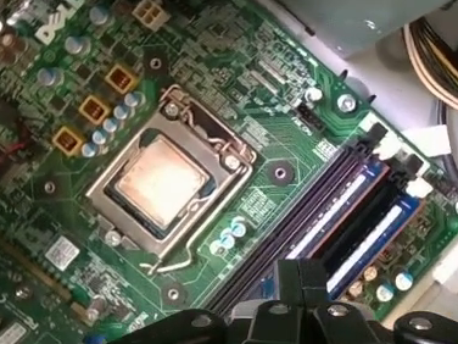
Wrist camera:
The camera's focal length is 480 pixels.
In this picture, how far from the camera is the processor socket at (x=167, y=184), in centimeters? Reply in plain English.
In this image, the depth of the processor socket at (x=167, y=184) is roughly 21.4 centimeters.
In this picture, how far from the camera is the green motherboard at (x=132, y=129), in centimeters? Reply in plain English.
In this image, the depth of the green motherboard at (x=132, y=129) is roughly 21.5 centimeters.
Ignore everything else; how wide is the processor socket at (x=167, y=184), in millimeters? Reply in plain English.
The processor socket at (x=167, y=184) is approximately 66 millimeters in width.
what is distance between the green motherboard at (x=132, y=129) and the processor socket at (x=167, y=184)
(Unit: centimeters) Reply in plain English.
The distance from the green motherboard at (x=132, y=129) to the processor socket at (x=167, y=184) is 2.9 centimeters.
